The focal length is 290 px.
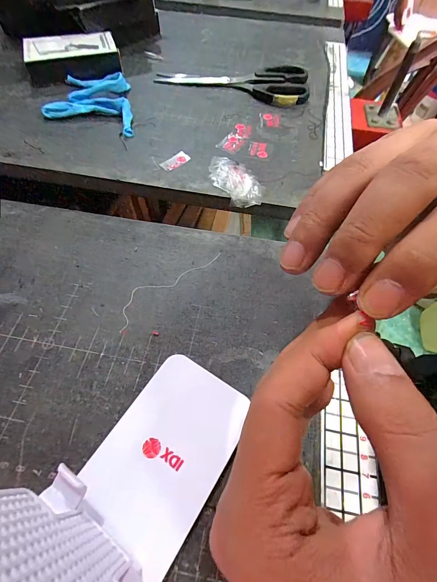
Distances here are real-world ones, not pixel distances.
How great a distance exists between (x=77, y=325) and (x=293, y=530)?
18.8 cm

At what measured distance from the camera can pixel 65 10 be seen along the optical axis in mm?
385

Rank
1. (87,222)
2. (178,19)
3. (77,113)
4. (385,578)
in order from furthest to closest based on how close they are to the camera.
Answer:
(178,19) → (77,113) → (87,222) → (385,578)

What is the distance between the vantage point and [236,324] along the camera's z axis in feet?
0.71

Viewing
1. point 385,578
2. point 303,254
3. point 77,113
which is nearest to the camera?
point 385,578

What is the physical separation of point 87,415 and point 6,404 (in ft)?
0.18

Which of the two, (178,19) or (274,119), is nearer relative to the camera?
(274,119)

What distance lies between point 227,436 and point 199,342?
2.55 inches

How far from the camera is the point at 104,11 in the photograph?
0.38 metres

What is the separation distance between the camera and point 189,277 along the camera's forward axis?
236 mm

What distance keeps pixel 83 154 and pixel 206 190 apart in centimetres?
14.4

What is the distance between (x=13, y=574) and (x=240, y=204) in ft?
0.88

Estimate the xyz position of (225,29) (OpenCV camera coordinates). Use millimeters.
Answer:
(11, -438, 481)

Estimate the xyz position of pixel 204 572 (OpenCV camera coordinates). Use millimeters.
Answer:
(-7, 144, 147)

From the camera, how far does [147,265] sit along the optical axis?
24.1 centimetres

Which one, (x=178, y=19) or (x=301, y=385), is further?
(x=178, y=19)

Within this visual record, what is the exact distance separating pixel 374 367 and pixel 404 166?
69 millimetres

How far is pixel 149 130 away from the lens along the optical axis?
334mm

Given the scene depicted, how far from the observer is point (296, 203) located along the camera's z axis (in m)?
0.28

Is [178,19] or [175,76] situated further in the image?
[178,19]

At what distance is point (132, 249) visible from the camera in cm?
24.9

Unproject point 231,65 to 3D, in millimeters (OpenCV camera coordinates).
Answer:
(20, -331, 421)

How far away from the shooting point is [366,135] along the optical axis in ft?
1.26
